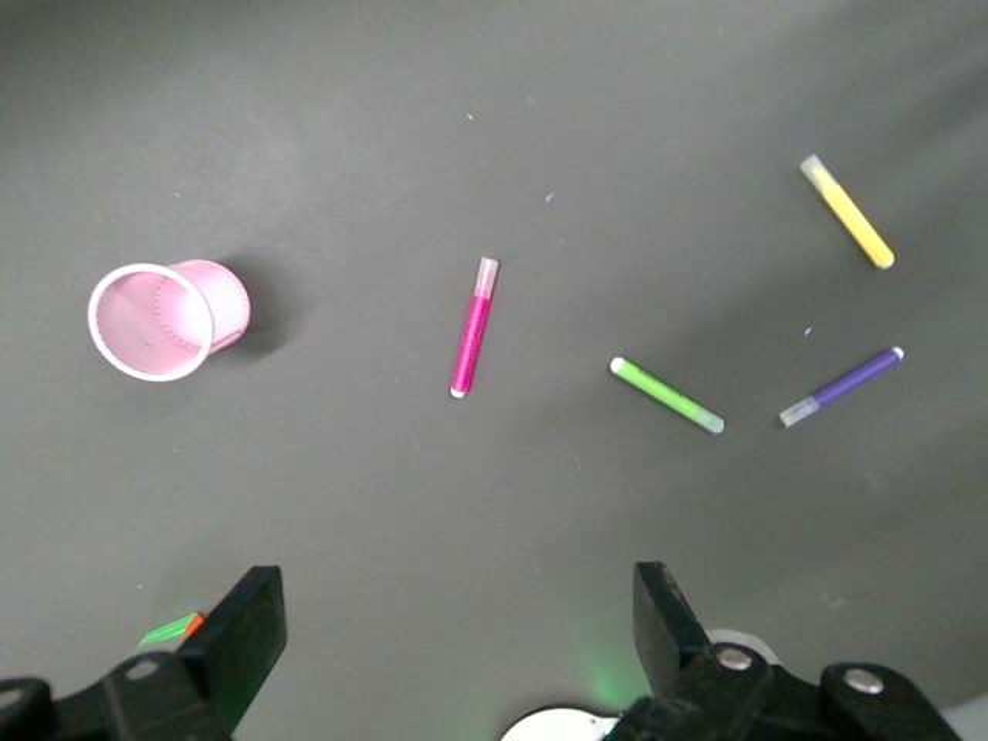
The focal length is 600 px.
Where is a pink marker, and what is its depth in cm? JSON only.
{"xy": [479, 309], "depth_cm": 55.4}
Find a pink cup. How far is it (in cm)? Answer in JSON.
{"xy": [159, 320], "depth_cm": 53.5}
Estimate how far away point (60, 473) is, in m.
0.576
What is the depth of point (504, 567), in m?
0.634
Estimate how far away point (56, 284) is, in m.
0.532
